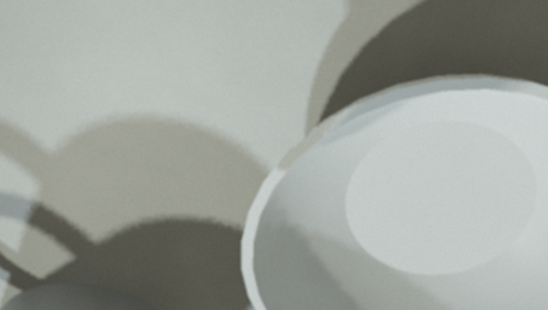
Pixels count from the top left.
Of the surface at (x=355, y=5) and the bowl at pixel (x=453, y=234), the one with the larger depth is the bowl at pixel (x=453, y=234).
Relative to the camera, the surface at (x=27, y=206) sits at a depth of 211 mm.
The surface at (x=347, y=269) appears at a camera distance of 197 mm.
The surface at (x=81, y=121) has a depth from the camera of 189 mm.
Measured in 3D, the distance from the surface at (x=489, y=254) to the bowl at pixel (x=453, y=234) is 17 mm.
